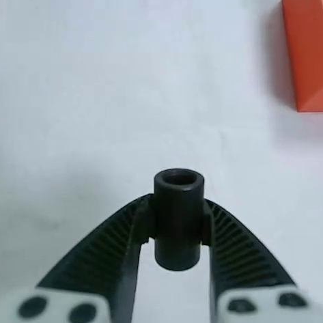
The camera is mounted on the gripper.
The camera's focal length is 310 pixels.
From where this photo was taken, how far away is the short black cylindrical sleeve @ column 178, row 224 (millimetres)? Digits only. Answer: 125
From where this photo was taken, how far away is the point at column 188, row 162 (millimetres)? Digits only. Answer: 209
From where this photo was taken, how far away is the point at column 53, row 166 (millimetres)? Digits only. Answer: 209
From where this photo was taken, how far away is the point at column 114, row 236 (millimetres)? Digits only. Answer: 107
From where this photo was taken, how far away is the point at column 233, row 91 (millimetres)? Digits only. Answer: 224
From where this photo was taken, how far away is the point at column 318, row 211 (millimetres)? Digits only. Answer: 201
